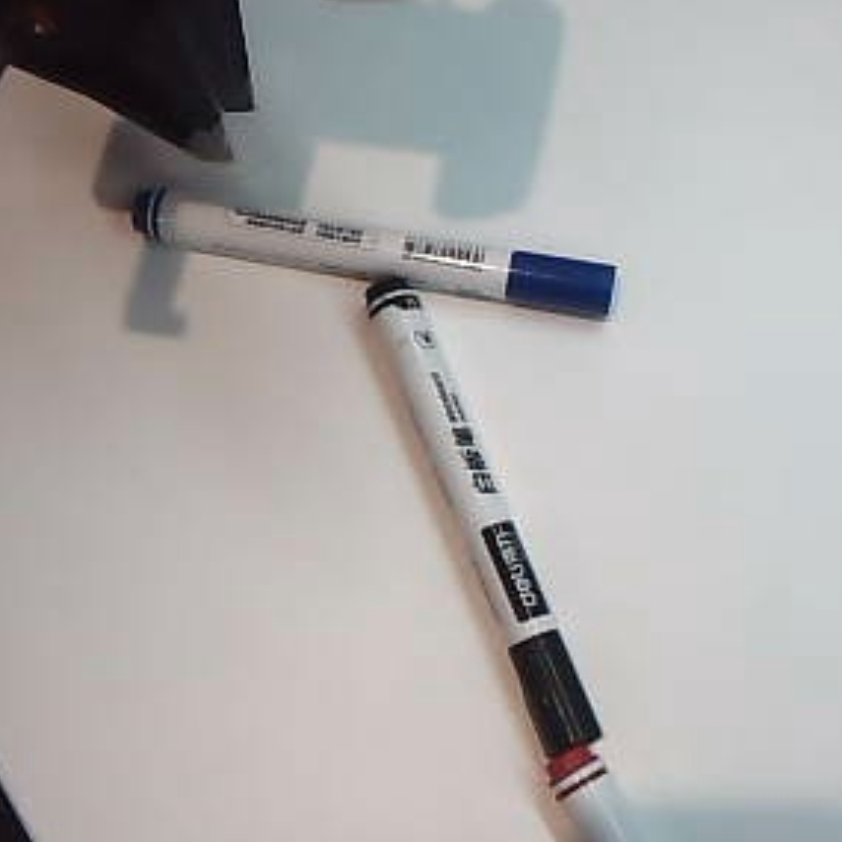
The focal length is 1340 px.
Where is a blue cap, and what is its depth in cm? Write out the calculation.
Position in the image: (556, 282)
Opposite edges: (510, 273), (612, 293)
Size in the image = √((612 − 510)² + (293 − 273)²) = 104 px
Physical size ≈ 3.0 cm
Depth = focal length × physical size ÷ size in the image = 1340 × 3.0 ÷ 104 = 38.7 cm
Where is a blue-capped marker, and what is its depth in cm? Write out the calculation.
Position in the image: (373, 252)
Opposite edges: (135, 212), (613, 293)
Size in the image = √((613 − 135)² + (293 − 212)²) = 485 px
Physical size ≈ 14.4 cm
Depth = focal length × physical size ÷ size in the image = 1340 × 14.4 ÷ 485 = 39.8 cm
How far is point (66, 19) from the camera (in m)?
0.29
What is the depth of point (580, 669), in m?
0.37
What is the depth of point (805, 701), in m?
0.37
